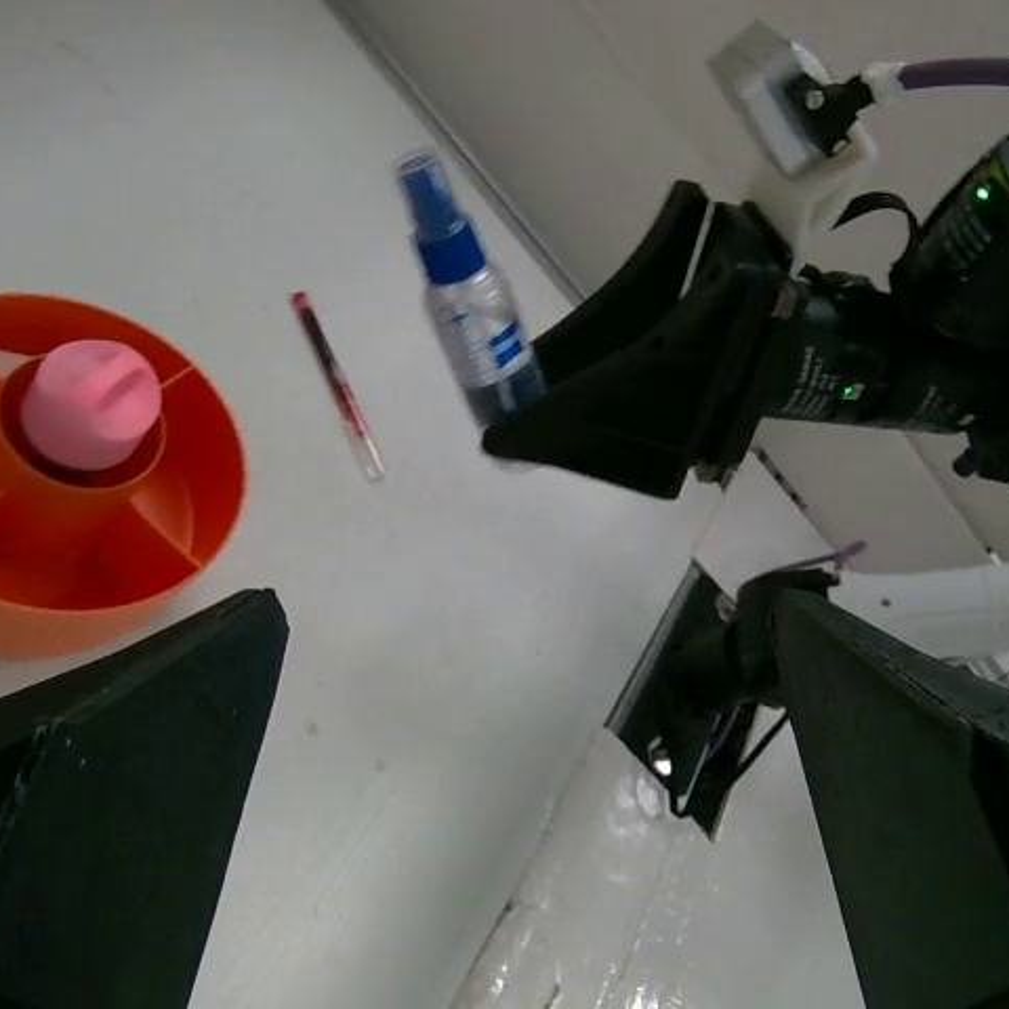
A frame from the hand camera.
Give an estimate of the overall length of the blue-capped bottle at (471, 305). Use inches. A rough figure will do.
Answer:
4 in
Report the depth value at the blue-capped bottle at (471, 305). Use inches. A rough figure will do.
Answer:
12 in
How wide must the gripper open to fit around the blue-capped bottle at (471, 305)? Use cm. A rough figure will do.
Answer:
3 cm
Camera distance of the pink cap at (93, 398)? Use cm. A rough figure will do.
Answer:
29 cm
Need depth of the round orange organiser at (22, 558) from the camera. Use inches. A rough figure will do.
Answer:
14 in
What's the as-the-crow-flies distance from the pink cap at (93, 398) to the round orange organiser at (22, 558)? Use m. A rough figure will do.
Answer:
0.11 m
